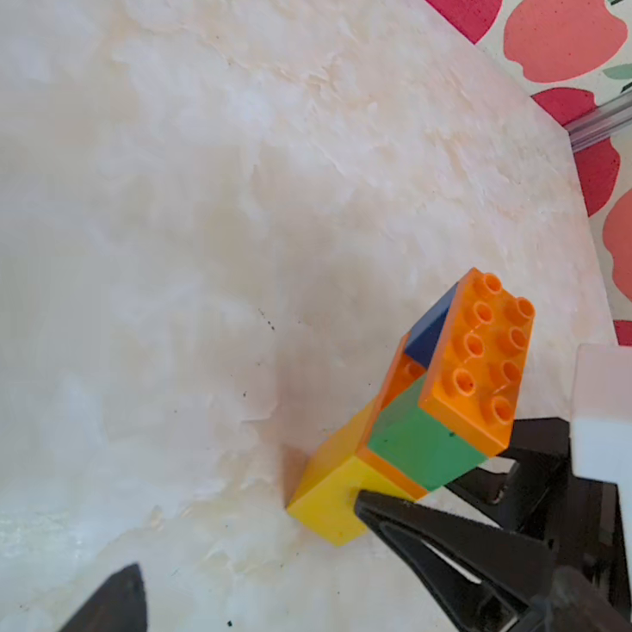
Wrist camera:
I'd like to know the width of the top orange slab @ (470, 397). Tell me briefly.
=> Best guess: 3.0 cm.
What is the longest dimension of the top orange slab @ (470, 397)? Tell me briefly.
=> I'd guess 5.4 cm.
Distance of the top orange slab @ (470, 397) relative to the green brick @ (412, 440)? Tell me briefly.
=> Roughly 3.2 cm in a straight line.
